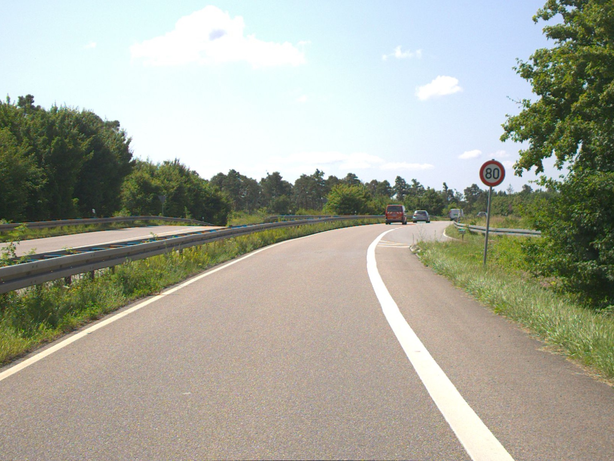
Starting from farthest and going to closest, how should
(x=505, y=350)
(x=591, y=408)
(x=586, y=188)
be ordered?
(x=586, y=188) > (x=505, y=350) > (x=591, y=408)

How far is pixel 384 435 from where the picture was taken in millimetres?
8972

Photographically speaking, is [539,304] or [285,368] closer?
[285,368]

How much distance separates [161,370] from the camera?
12125 mm

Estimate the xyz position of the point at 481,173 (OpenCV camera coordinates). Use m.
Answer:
(3.96, -1.28, 29.88)

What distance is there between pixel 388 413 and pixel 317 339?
17.7 ft

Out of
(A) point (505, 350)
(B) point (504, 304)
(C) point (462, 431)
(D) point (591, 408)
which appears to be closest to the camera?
(C) point (462, 431)

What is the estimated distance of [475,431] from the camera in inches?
357

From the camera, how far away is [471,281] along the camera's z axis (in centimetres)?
2590

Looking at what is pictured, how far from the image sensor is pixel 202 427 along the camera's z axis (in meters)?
9.10

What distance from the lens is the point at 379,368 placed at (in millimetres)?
12535

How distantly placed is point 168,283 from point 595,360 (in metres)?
11.3

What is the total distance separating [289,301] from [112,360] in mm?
8318

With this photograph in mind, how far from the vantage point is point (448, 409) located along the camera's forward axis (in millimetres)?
10038

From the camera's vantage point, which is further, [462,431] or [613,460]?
[462,431]

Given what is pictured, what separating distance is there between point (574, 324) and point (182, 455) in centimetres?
801

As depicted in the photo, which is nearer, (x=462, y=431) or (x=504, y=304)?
(x=462, y=431)

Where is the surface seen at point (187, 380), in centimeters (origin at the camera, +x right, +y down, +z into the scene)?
(-106, 131, 1159)

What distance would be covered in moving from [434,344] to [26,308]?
4.81 metres

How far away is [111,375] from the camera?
11818 mm

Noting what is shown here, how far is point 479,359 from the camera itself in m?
13.4

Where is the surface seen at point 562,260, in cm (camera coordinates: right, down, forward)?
(414, 49, 2132)

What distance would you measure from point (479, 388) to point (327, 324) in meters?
6.01
